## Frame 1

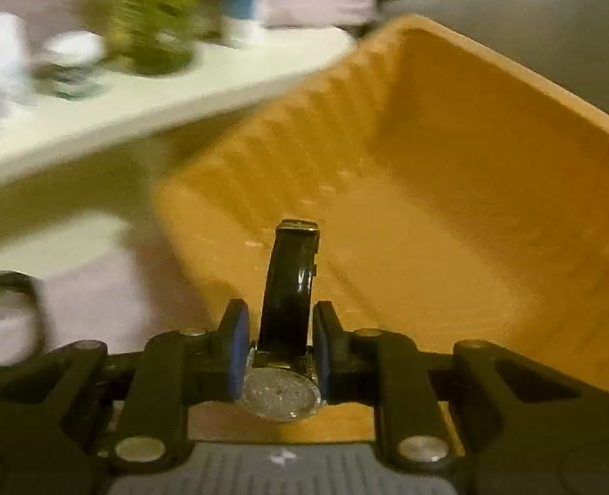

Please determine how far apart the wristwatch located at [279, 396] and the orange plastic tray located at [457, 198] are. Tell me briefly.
Just about 216 mm.
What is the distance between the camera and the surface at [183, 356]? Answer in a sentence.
It's roughly 94 mm from the lens.
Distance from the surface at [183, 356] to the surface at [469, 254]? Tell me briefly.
221 mm or so.
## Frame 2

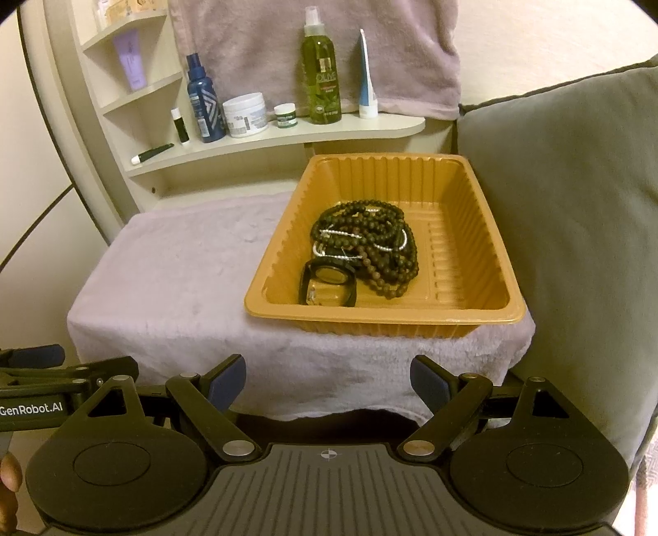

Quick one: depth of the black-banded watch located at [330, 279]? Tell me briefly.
Somewhere near 309 mm.
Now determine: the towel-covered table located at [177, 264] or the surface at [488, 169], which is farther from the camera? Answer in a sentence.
The farther one is the towel-covered table located at [177, 264].
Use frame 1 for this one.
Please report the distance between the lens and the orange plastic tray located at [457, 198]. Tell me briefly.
Estimated at 300 mm.
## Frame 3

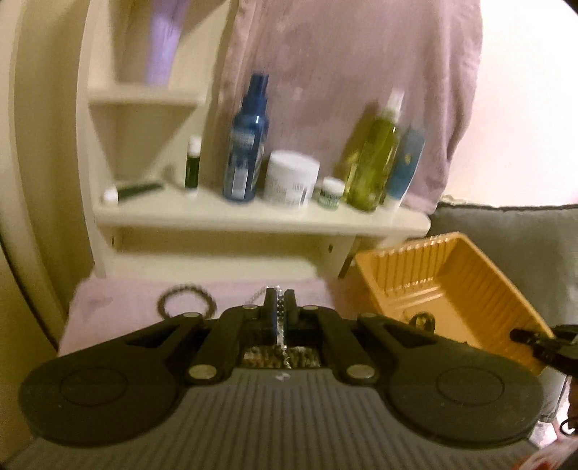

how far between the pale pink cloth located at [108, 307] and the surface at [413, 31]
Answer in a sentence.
My estimate is 534 mm.
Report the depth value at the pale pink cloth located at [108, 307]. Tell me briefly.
250 mm or so.
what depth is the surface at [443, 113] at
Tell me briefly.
Roughly 357 mm.
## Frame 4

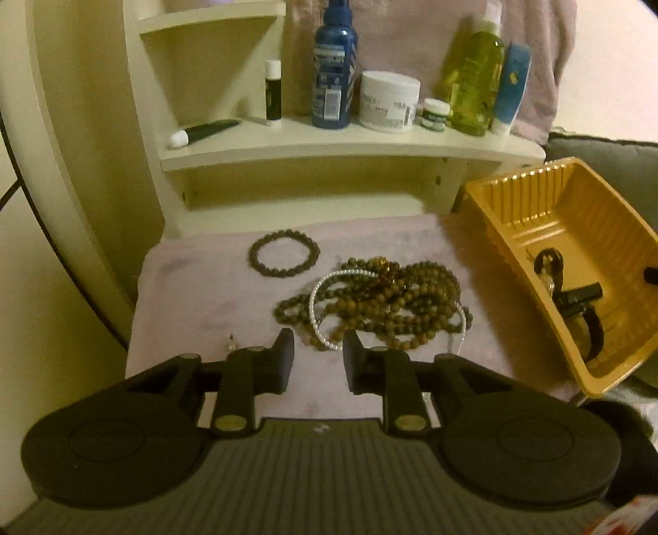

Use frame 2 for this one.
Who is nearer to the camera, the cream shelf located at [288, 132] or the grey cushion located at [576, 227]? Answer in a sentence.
The grey cushion is closer.
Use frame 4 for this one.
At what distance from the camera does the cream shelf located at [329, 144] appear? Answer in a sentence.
The cream shelf located at [329, 144] sits about 269 mm away.
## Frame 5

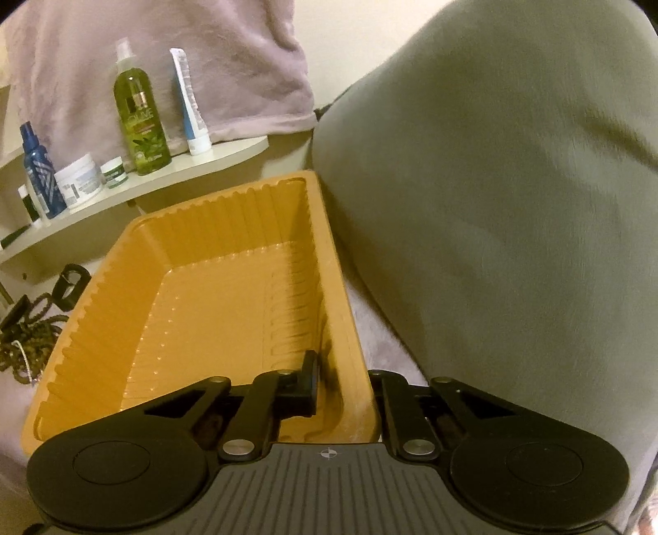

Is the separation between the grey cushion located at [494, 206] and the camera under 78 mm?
no
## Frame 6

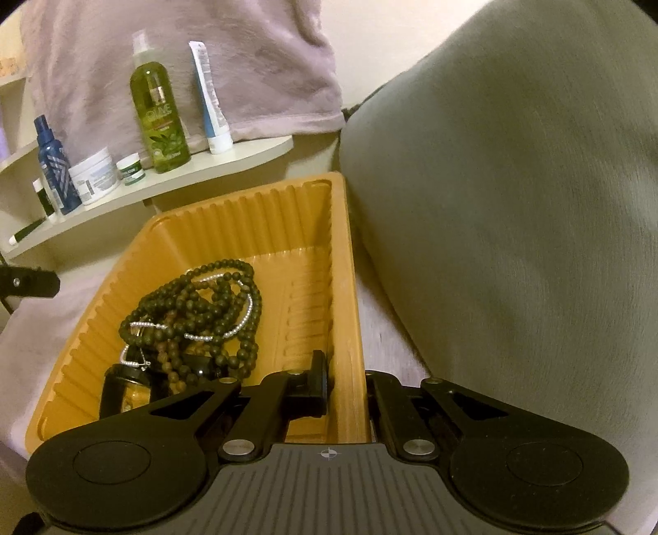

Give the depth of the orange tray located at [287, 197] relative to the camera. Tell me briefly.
Somewhere near 278 mm.
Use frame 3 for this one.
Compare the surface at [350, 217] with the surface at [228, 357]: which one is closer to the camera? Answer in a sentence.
It's the surface at [228, 357].
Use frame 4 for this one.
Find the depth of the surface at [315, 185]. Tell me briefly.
Estimated at 398 mm.
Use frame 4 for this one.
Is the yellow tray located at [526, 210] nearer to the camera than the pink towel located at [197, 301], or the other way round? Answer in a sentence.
The nearer one is the pink towel.
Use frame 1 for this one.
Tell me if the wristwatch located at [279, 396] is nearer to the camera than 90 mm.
no
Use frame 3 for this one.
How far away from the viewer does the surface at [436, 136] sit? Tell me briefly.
Estimated at 381 mm.
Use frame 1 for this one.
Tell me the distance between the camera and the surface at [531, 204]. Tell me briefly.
About 269 mm from the camera.
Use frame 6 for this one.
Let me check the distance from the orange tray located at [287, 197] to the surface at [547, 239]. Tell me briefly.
Best guess: 227 mm.
